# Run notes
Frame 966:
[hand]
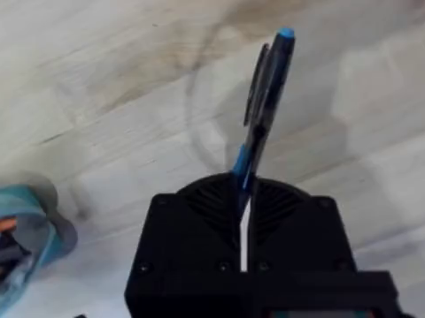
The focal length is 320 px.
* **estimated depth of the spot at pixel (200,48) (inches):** 11.6
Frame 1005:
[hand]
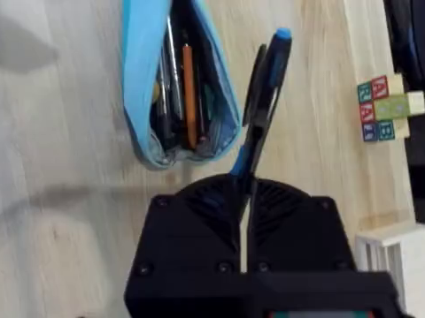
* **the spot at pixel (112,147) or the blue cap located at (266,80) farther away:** spot at pixel (112,147)
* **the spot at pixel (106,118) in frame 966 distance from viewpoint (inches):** 12.7
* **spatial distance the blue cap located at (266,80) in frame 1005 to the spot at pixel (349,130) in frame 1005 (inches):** 14.9
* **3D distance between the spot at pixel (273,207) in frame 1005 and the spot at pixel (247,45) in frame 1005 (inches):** 12.6
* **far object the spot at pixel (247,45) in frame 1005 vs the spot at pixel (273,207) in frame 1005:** spot at pixel (247,45) in frame 1005
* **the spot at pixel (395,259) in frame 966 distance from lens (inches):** 12.6
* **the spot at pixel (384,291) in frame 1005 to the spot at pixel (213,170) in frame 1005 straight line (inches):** 12.4
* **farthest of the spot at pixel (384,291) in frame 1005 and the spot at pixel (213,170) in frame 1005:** spot at pixel (213,170) in frame 1005
